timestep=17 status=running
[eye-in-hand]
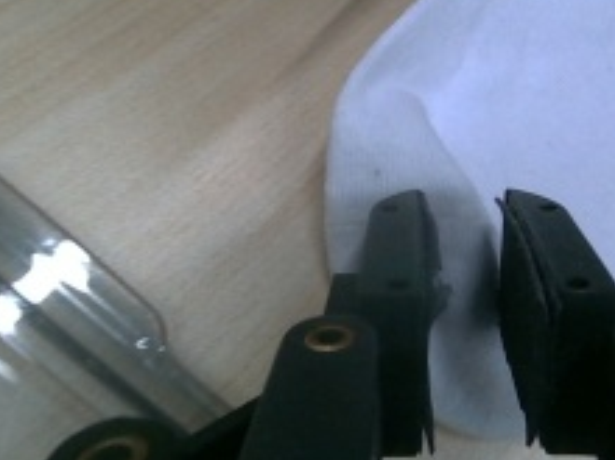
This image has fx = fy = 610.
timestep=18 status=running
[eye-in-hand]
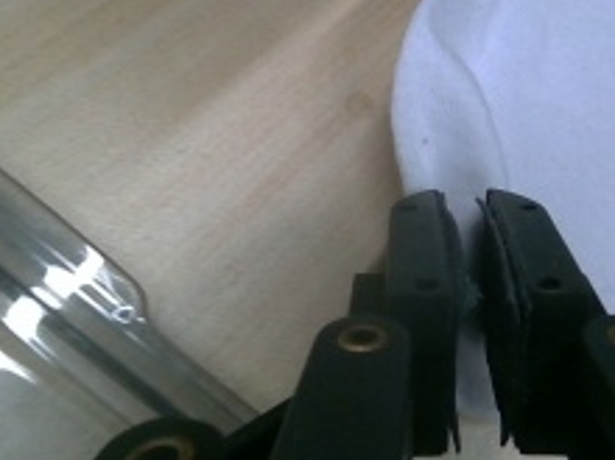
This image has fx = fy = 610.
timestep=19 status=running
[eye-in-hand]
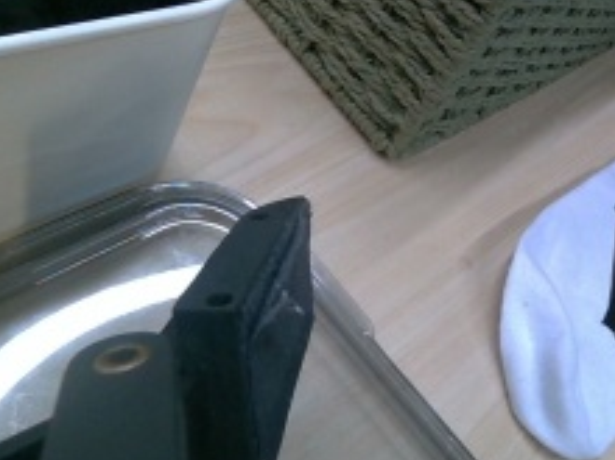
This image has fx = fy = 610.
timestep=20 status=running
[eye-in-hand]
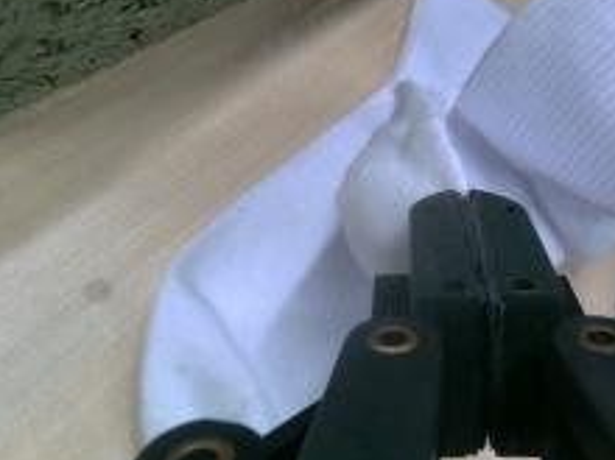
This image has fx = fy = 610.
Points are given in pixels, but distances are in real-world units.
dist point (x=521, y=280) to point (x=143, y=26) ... 14.3 cm
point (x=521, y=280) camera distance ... 7.8 cm
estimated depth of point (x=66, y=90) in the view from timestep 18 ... 10.7 cm
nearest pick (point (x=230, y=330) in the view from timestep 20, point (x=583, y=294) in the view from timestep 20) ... Point (x=230, y=330) in the view from timestep 20
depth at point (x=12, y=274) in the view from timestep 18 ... 9.5 cm
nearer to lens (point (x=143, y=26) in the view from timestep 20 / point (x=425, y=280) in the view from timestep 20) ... Point (x=425, y=280) in the view from timestep 20
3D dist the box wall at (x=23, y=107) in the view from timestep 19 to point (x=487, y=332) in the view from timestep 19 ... 15.8 cm
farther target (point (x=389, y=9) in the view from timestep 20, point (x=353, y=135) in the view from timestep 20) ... Point (x=389, y=9) in the view from timestep 20
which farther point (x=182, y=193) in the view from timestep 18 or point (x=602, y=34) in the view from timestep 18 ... Point (x=602, y=34) in the view from timestep 18
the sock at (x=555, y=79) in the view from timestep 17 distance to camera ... 12.9 cm
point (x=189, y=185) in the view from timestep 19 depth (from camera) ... 20.0 cm
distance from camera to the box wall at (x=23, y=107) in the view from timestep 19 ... 13.2 cm
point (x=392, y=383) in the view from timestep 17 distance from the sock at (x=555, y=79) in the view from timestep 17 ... 9.1 cm
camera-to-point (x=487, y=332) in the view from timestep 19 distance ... 21.2 cm
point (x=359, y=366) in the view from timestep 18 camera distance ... 6.1 cm
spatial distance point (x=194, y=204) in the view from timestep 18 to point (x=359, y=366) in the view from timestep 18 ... 5.4 cm
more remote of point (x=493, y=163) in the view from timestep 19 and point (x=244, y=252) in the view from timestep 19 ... Point (x=493, y=163) in the view from timestep 19
